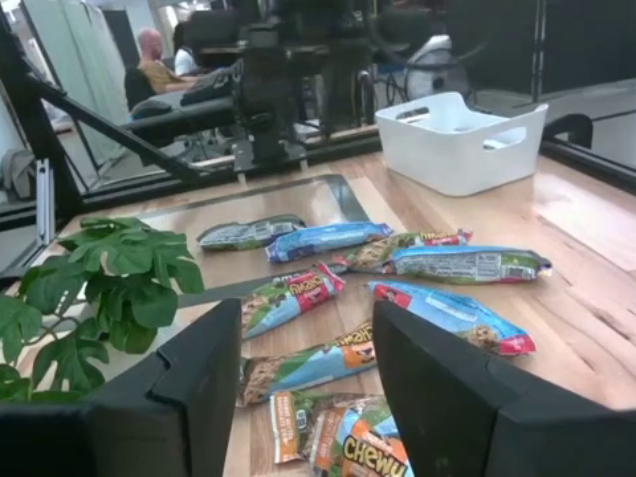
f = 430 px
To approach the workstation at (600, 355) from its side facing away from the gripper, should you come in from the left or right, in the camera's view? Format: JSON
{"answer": "right"}
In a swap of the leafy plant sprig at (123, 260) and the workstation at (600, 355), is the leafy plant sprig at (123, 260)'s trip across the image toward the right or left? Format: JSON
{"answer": "right"}
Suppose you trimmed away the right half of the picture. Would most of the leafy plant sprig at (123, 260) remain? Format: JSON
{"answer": "yes"}
